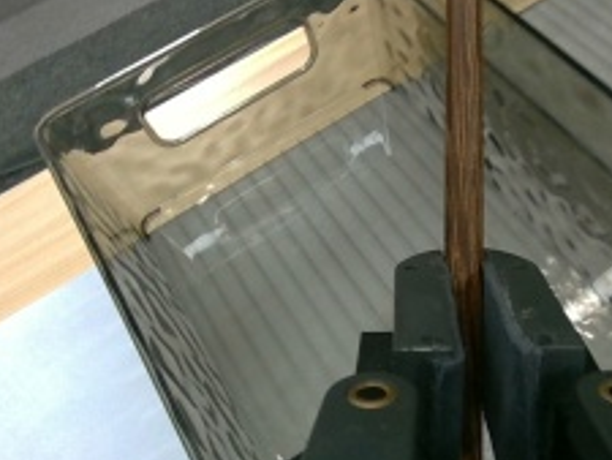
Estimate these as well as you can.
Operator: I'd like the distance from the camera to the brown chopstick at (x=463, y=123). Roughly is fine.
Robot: Around 10 centimeters
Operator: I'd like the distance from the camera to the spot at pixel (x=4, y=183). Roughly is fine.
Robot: Around 130 centimeters
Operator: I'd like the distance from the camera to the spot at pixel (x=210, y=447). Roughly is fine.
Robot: Around 18 centimeters
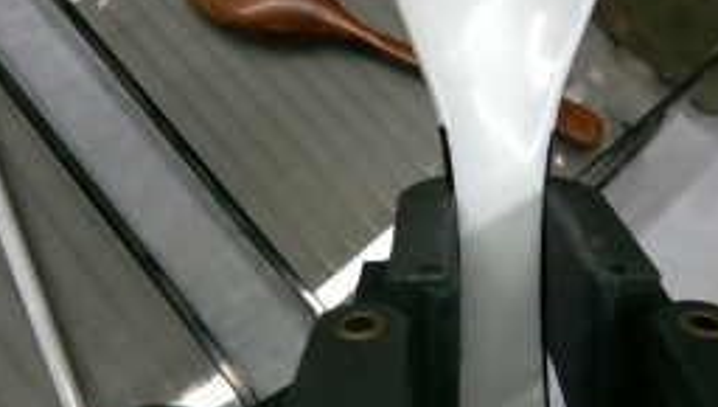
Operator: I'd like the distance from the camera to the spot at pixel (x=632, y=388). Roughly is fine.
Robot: Around 7 centimeters
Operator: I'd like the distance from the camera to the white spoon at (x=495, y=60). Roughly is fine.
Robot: Around 9 centimeters
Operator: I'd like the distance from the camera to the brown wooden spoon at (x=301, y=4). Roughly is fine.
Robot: Around 25 centimeters
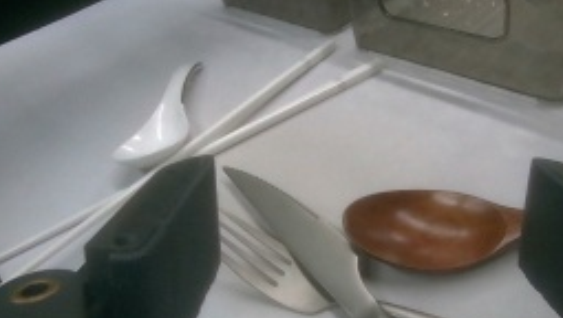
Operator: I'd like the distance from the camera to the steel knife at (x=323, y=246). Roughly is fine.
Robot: Around 20 centimeters
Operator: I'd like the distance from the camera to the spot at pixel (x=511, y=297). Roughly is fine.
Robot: Around 17 centimeters
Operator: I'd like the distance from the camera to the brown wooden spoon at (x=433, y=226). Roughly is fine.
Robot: Around 19 centimeters
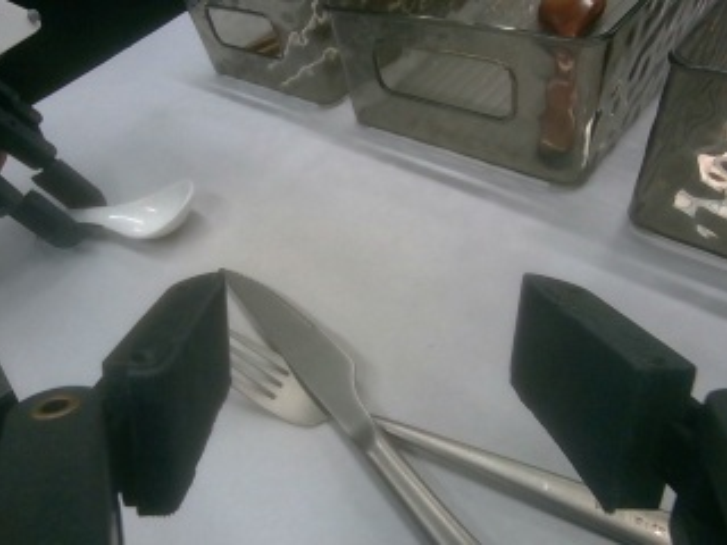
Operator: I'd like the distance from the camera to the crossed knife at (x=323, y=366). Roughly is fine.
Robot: Around 20 centimeters
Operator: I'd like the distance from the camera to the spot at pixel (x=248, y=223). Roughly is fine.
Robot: Around 28 centimeters
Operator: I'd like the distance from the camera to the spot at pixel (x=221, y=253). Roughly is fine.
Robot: Around 27 centimeters
